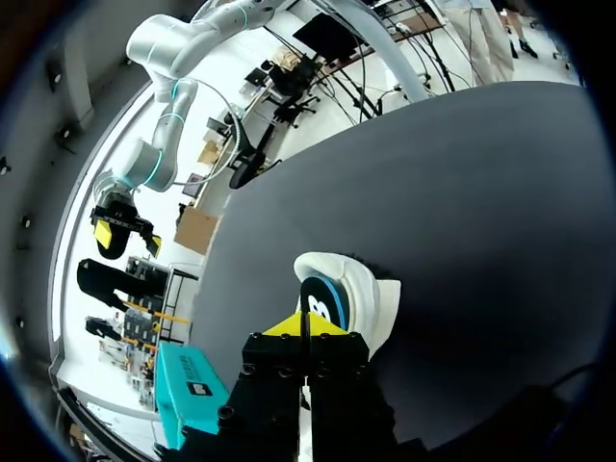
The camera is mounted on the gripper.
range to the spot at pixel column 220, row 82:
3.0 m
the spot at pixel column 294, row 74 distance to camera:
2.6 m
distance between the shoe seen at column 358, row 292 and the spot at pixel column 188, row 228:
2.4 m
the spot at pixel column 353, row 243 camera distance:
0.3 m
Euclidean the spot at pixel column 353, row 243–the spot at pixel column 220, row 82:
4.5 m
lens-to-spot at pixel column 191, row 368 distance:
0.4 m
